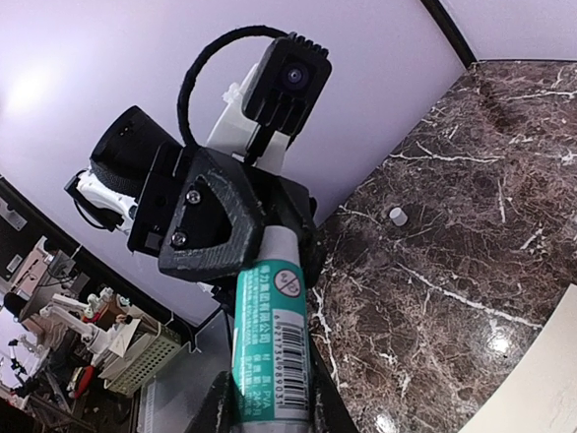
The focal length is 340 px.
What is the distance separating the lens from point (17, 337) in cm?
266.4

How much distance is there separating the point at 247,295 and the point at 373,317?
406mm

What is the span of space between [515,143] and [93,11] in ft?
2.684

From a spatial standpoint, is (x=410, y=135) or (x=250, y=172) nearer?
(x=250, y=172)

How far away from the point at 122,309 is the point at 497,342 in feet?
3.837

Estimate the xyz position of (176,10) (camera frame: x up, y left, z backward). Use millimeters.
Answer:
(412, 218, -561)

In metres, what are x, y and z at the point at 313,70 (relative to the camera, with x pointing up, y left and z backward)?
(0.079, -0.014, -0.172)

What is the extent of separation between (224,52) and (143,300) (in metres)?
0.588

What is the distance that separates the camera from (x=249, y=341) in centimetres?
8.7

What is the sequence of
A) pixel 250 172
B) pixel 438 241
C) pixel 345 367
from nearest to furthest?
pixel 250 172 < pixel 345 367 < pixel 438 241

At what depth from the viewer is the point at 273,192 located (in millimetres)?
175

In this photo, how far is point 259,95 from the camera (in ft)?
0.561

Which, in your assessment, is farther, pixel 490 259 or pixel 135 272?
pixel 135 272

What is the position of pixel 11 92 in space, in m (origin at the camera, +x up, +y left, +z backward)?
(0.265, 0.587, -0.514)

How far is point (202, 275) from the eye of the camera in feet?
0.442

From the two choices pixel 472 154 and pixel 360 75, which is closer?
pixel 472 154

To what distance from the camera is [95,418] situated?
261.5cm

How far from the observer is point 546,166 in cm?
38.5

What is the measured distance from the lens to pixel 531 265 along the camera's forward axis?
1.073ft

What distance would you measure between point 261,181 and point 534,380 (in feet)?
1.041

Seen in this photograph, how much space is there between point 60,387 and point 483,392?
3786 millimetres

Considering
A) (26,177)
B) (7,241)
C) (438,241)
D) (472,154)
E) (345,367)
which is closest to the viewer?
(345,367)

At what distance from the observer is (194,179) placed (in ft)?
0.508
